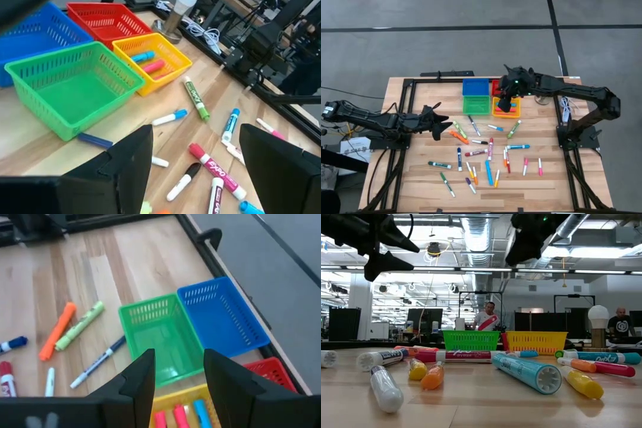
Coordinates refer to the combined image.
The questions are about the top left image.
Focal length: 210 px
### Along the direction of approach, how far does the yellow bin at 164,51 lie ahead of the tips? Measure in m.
0.414 m

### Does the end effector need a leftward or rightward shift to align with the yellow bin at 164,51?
Left

